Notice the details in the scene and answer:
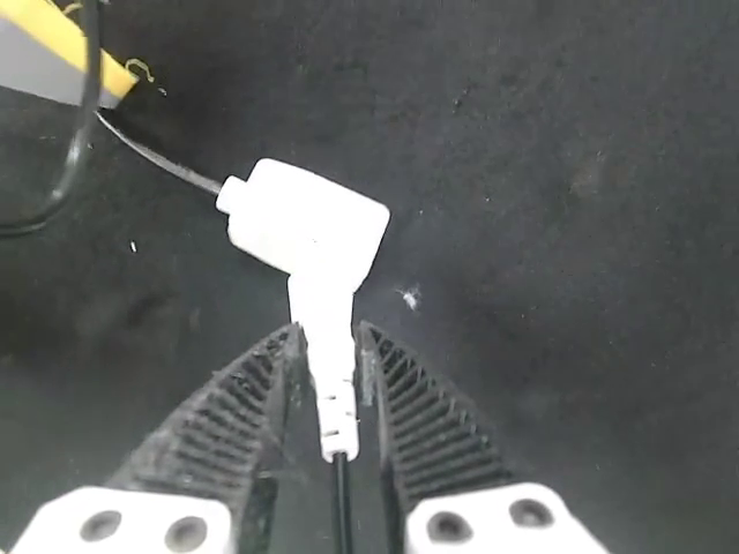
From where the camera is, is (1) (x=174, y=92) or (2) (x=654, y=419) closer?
(1) (x=174, y=92)

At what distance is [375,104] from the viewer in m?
0.186

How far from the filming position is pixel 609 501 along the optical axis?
0.210m

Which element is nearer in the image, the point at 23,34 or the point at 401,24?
the point at 23,34

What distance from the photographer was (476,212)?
0.633 feet

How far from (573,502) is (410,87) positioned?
17.2 centimetres

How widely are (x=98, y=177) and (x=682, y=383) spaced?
0.232m

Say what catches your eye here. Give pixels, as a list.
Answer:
- white plug (310, 225)

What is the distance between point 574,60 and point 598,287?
8.3 cm

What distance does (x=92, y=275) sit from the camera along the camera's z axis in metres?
0.189

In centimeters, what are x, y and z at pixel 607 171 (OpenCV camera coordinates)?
(9.0, -3.6, 19.4)

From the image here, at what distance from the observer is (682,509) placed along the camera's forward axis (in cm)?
21.3

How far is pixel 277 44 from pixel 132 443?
6.10 inches

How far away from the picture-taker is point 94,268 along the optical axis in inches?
7.45

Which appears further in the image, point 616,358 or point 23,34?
point 616,358

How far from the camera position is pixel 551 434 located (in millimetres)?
205

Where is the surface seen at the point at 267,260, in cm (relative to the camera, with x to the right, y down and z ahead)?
(-3.3, -0.3, 17.7)

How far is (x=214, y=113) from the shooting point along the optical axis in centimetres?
18.4
